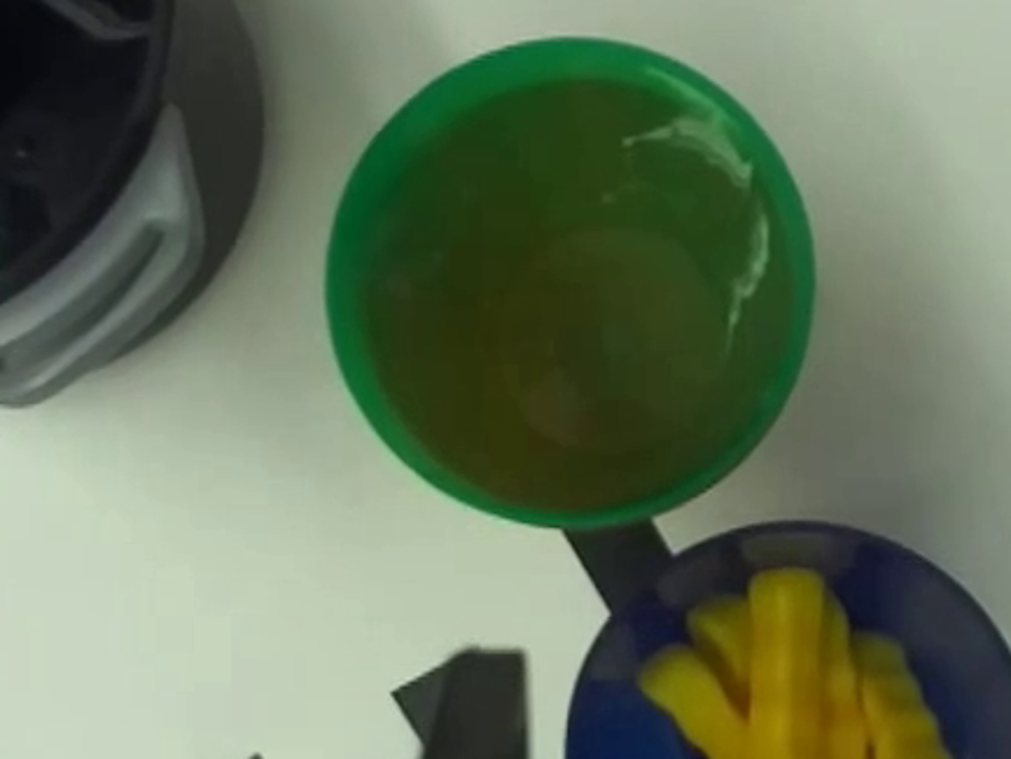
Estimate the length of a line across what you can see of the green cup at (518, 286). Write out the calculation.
Real size ≈ 7.8 cm
Opposite edges: (328, 286), (813, 286)
Apparent size = 813 − 328 = 485 px
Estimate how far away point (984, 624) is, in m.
0.287
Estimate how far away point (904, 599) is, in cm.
29.9
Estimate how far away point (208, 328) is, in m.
0.371
